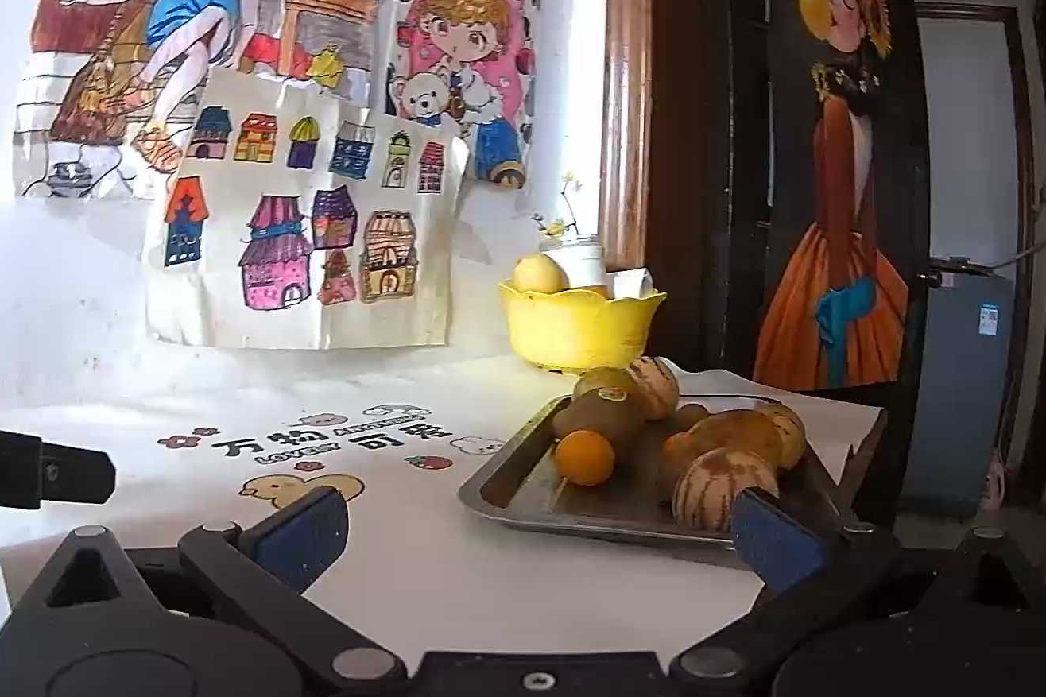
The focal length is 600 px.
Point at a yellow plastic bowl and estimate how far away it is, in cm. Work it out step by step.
Pixel: (574, 330)
Endpoints: (507, 325), (647, 334)
Apparent span = √((647 - 507)² + (334 - 325)²) = 140 px
Physical span ≈ 17.0 cm
Distance from the camera = focal length · physical span / apparent span = 600 · 17.0 / 140 = 72.9 cm
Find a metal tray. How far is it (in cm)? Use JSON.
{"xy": [521, 491], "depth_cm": 34.1}
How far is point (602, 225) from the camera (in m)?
0.847
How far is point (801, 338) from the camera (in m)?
1.117
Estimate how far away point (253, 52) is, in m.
0.481
